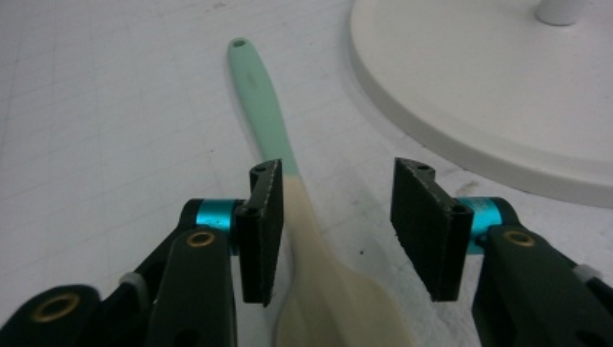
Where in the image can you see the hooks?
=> not in view
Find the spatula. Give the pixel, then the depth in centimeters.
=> x=289, y=188, 12.6 cm
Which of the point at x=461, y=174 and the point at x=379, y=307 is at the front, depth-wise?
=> the point at x=379, y=307
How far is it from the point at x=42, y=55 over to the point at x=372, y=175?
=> approximately 22.7 cm
